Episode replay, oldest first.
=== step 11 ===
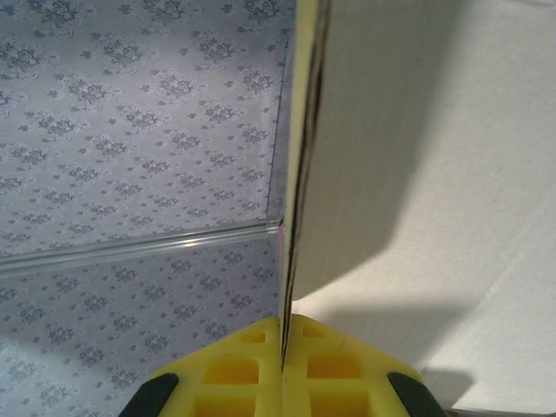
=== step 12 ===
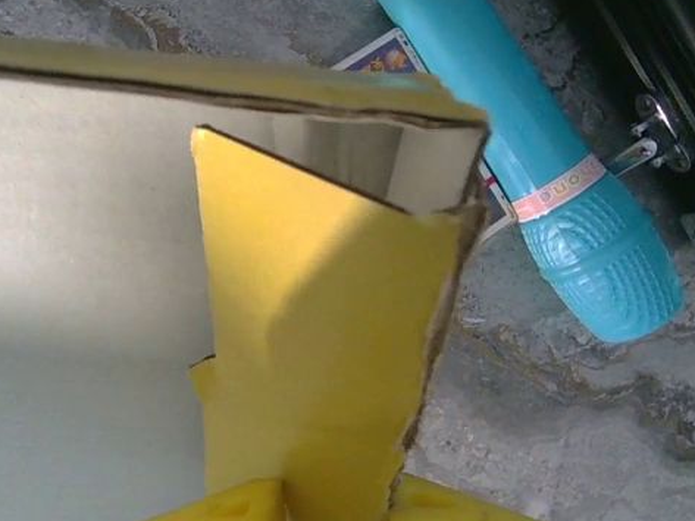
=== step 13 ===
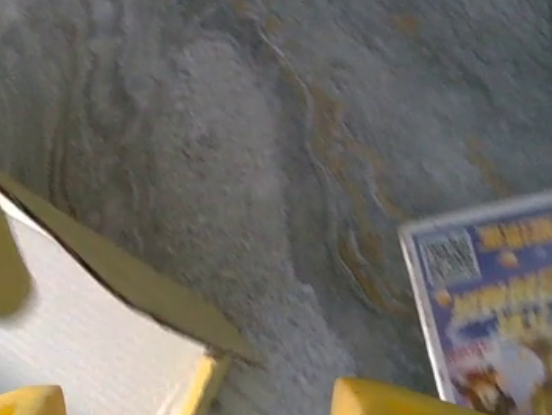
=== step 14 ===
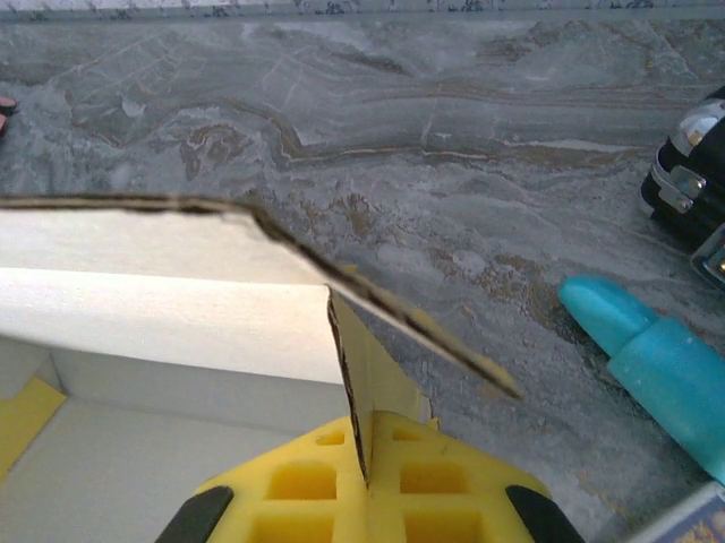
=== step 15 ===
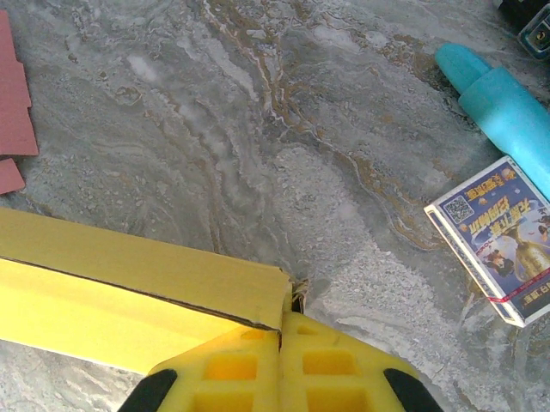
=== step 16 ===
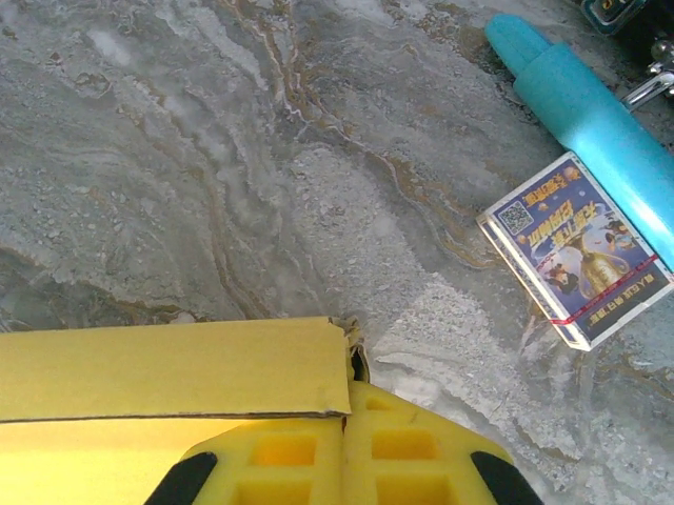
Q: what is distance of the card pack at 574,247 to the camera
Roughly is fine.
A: 21cm.
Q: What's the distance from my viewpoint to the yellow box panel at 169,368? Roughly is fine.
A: 8cm.
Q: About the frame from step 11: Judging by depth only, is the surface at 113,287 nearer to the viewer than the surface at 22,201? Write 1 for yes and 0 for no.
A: 0
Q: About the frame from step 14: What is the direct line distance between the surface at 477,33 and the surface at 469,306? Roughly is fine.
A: 20cm.
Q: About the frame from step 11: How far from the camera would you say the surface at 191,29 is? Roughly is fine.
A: 46cm.
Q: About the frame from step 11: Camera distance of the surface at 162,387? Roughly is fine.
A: 6cm.
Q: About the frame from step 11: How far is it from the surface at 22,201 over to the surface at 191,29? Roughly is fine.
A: 48cm.
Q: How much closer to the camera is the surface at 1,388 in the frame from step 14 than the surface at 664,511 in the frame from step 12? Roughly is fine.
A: 5cm.
